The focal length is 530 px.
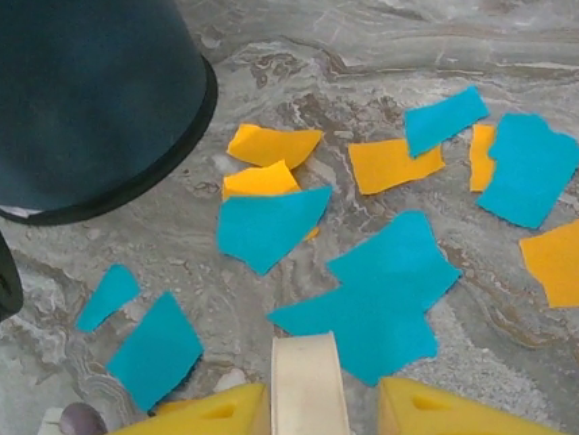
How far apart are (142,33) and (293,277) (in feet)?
0.683

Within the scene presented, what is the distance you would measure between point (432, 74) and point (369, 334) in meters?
0.229

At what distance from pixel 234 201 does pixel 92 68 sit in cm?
13.3

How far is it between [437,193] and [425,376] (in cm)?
12.6

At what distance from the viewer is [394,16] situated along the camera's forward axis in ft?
1.586

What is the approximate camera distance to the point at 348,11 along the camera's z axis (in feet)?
1.662

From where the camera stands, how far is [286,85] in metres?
0.463

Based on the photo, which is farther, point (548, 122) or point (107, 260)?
point (107, 260)

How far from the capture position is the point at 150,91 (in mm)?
402

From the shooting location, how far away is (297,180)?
0.394 meters

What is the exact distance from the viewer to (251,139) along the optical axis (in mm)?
428

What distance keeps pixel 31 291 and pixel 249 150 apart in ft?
0.632

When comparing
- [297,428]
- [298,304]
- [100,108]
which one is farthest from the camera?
[100,108]

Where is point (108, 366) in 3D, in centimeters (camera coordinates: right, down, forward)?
(-11.4, 9.5, 34.2)

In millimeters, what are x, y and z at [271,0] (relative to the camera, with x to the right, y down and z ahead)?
(-18, -230, 555)

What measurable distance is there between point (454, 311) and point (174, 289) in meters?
0.184

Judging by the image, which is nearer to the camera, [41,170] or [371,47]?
[41,170]

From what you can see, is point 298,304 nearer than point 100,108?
Yes

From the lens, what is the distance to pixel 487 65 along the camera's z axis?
16.26 inches

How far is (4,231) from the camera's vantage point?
44.7cm

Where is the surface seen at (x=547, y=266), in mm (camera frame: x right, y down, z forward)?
(151, 29, 301)

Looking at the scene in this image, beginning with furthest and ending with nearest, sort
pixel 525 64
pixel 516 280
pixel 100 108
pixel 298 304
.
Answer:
pixel 525 64, pixel 100 108, pixel 298 304, pixel 516 280

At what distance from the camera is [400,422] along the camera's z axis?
0.242 feet
